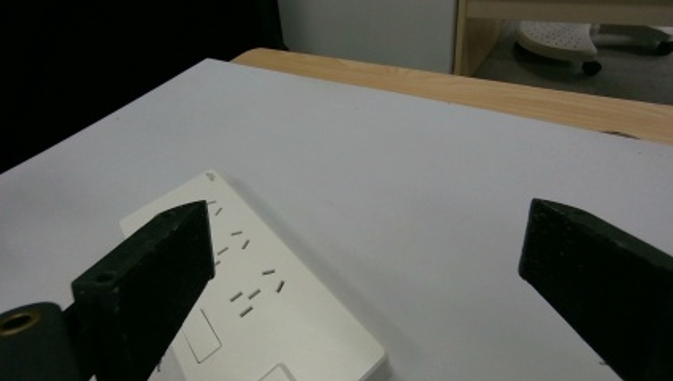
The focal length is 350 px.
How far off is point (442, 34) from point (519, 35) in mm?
509

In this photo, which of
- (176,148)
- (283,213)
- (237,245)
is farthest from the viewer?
(176,148)

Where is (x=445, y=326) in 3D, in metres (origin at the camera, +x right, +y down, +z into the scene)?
(0.061, 0.077, 0.193)

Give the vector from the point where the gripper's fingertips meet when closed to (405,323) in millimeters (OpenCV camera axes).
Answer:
(31, 70, 86)

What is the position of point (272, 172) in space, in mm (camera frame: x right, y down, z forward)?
(-59, -16, 318)

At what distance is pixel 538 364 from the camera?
17.2cm

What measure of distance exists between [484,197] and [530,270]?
0.176 metres

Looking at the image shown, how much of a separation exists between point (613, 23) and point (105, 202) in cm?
137.9

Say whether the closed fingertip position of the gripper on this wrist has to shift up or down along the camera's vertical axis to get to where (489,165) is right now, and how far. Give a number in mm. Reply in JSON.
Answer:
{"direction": "up", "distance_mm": 26}

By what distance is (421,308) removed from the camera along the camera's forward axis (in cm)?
20.3

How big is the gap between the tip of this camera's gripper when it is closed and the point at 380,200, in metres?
0.161

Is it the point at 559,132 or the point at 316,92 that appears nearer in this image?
the point at 559,132

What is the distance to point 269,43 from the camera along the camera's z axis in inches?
53.24

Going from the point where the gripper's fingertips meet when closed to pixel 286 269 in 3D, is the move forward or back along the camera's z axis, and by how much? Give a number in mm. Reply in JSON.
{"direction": "forward", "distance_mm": 96}

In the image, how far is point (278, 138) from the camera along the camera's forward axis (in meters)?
0.356

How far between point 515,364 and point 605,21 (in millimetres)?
1291

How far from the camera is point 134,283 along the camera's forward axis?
0.204ft

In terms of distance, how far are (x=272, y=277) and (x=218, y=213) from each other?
0.250 ft

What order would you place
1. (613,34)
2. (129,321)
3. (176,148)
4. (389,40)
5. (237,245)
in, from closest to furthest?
(129,321), (237,245), (176,148), (389,40), (613,34)

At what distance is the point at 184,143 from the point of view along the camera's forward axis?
1.243ft

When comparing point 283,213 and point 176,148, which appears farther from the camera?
point 176,148

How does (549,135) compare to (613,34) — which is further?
(613,34)

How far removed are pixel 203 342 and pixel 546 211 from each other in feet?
0.572

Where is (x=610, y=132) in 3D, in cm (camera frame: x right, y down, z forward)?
(24.9, -5.2, 31.1)

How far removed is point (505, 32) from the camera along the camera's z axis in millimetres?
1695

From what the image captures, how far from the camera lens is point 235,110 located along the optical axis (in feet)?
1.365

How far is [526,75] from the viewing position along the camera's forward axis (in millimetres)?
1400
